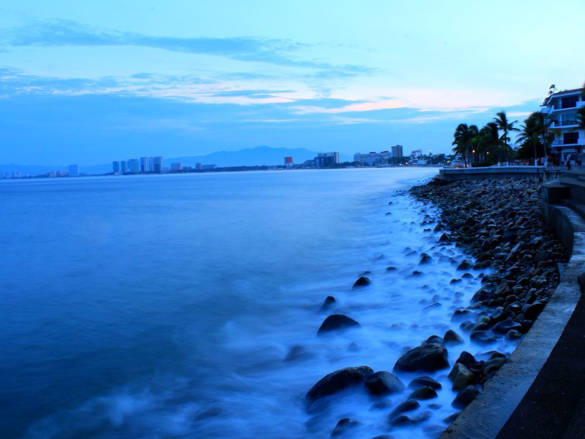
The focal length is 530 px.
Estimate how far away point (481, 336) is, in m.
7.664
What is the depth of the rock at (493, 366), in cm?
614.1
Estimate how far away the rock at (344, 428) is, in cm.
602.7
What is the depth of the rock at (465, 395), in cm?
584.8
